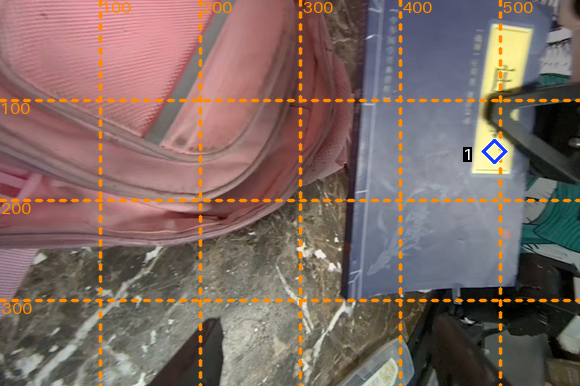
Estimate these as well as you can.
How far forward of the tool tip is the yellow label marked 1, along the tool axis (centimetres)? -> 12.9
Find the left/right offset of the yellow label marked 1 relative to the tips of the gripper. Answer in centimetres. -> right 11.7
